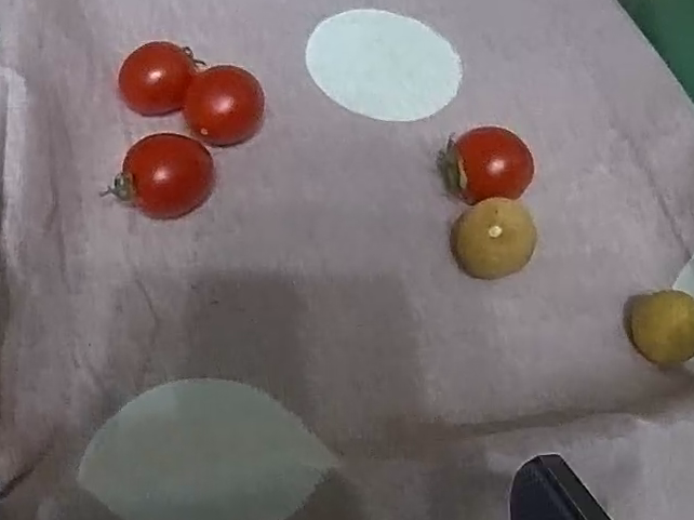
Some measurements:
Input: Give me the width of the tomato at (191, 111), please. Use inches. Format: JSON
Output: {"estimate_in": 1.2}
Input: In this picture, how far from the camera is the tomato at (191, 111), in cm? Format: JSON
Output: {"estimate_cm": 22.7}
